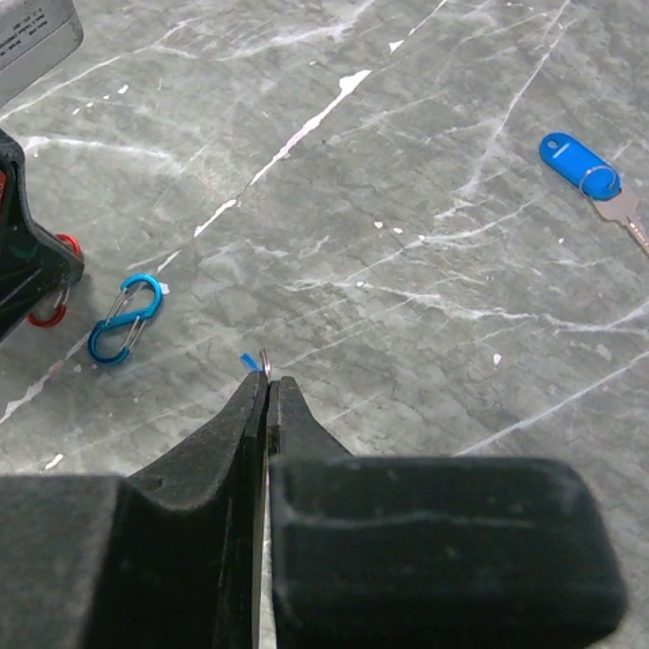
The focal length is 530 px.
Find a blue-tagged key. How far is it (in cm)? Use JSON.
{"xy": [578, 165], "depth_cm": 28.6}
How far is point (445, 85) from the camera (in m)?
0.31
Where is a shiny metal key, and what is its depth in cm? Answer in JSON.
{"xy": [621, 210], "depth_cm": 28.5}
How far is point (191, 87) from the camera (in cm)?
31.5
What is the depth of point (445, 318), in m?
0.28
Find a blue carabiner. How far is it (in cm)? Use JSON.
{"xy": [137, 318], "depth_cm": 27.5}
